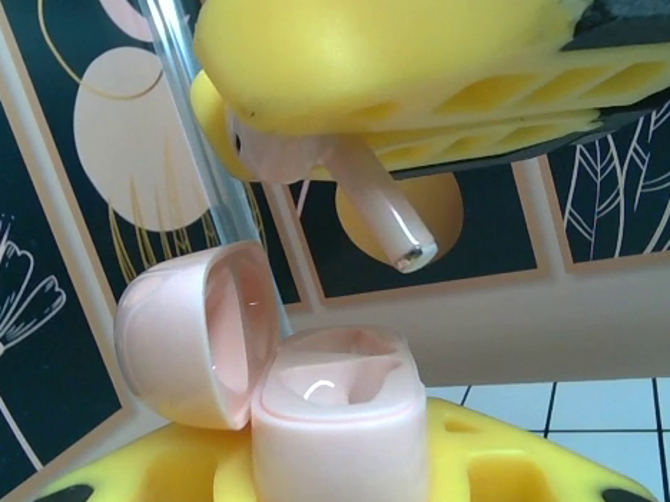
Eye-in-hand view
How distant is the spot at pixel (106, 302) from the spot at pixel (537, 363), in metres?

0.533 metres.

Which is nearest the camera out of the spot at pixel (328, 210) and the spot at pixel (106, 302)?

The spot at pixel (106, 302).

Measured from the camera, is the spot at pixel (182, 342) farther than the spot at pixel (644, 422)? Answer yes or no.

No.

